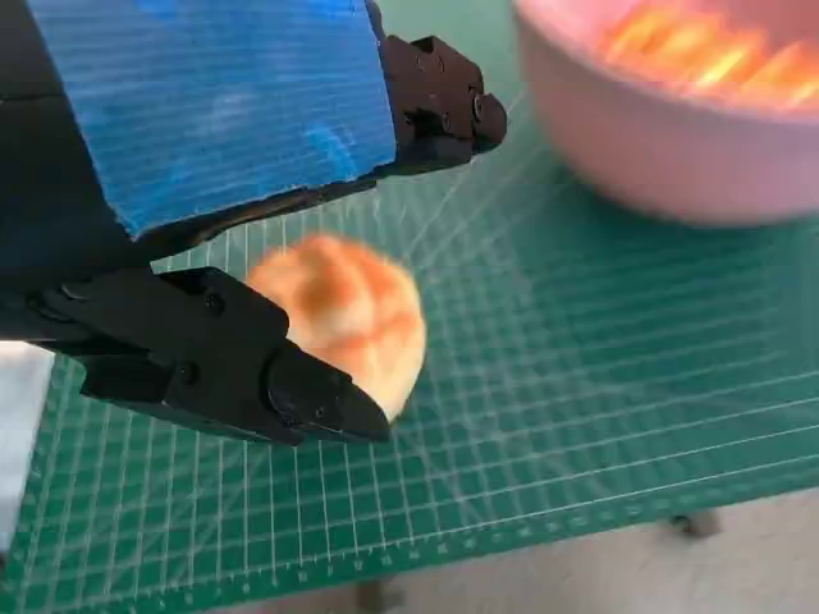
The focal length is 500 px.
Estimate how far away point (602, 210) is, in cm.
23.5
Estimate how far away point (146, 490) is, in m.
0.181
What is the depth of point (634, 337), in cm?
20.0
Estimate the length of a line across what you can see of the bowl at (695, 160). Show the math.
Actual span ≈ 12.7 cm
Opposite edges: (518, 30), (802, 214)
Span in pixels = sqrt((802 - 518)^2 + (214 - 30)^2) = 338 px
